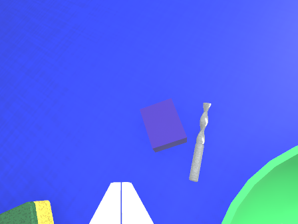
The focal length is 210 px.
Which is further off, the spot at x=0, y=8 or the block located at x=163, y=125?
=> The spot at x=0, y=8 is further.
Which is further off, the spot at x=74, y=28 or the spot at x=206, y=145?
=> The spot at x=74, y=28 is further.
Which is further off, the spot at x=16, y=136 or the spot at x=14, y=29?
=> The spot at x=14, y=29 is further.
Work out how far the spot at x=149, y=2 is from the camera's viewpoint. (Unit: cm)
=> 21.6 centimetres.
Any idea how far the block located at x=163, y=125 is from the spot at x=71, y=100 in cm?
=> It's about 9.4 centimetres.
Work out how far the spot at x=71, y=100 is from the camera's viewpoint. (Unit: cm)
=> Somewhere near 19.1 centimetres.
